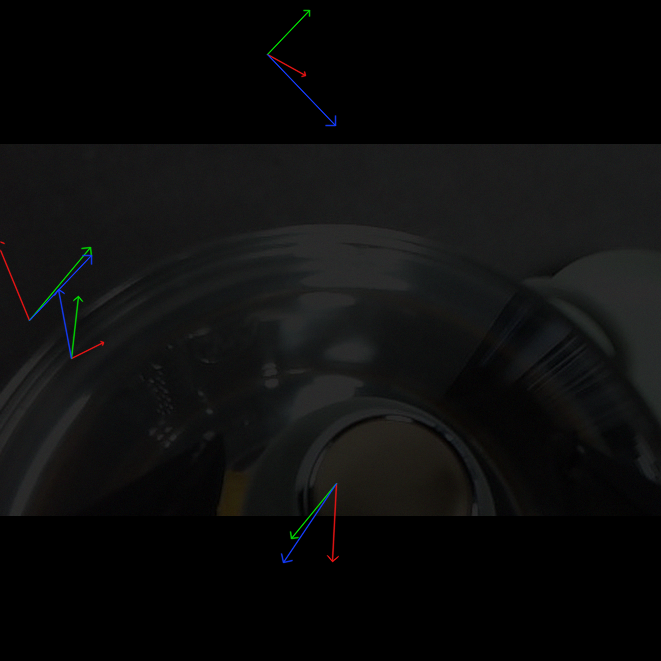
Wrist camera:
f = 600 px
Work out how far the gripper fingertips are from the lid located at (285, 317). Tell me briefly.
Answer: The distance separating the lid located at (285, 317) from the fingertips is 124 millimeters.
